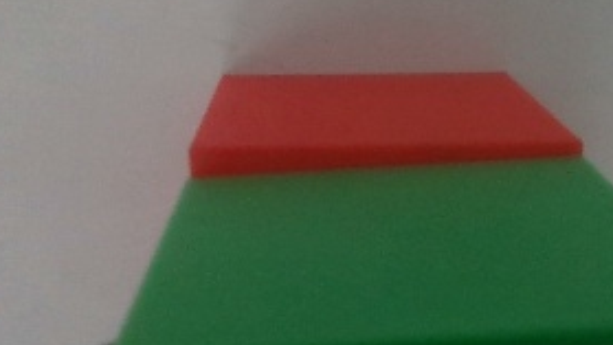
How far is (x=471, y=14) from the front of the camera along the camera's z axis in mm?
157

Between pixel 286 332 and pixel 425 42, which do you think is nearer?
pixel 286 332

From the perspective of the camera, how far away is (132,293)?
170mm

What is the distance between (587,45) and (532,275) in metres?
0.08

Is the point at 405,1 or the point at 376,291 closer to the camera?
the point at 376,291

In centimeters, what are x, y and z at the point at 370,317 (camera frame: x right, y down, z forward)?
(0.5, 1.2, 8.4)

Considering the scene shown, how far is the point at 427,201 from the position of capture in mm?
113

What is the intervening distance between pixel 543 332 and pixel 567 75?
0.283 feet

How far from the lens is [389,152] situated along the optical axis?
0.13 meters

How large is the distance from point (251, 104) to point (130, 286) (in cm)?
4.4

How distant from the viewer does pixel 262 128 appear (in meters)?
0.13

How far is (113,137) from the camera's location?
0.535 ft

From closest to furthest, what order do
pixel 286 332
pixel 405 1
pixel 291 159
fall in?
pixel 286 332
pixel 291 159
pixel 405 1

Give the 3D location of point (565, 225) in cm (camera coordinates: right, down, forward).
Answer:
(2.7, 0.6, 10.1)

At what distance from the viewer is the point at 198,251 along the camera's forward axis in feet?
0.33

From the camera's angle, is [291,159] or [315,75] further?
[315,75]

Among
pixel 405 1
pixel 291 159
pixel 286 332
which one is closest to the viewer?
pixel 286 332

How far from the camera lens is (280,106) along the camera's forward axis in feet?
0.47

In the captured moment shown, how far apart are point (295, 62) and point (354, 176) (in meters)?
0.04

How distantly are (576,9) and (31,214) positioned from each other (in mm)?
94

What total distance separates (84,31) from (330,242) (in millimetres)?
75

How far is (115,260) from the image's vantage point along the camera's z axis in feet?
0.55

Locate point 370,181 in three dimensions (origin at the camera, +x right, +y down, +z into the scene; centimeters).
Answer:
(0.8, 0.1, 11.9)
